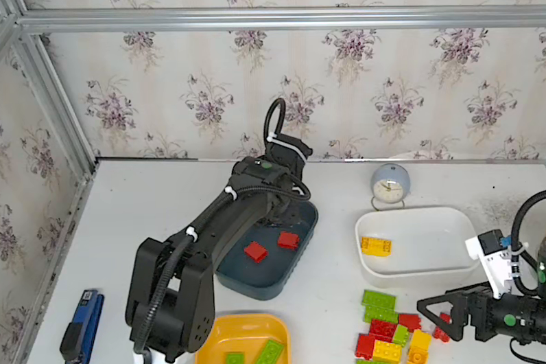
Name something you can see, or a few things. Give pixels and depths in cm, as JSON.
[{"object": "blue stapler", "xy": [77, 345], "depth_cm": 89.2}, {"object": "white plastic bin", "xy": [407, 247], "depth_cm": 109.0}, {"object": "green lego brick", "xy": [375, 305], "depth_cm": 98.0}, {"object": "dark teal plastic bin", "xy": [266, 262], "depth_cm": 105.2}]
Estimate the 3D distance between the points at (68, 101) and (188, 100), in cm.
26.0
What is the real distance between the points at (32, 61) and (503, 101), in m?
1.03
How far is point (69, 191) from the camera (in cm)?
121.0
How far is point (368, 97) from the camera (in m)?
1.18
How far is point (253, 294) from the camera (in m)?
0.99
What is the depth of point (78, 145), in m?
1.19
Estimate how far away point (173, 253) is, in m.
0.61
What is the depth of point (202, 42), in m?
1.08
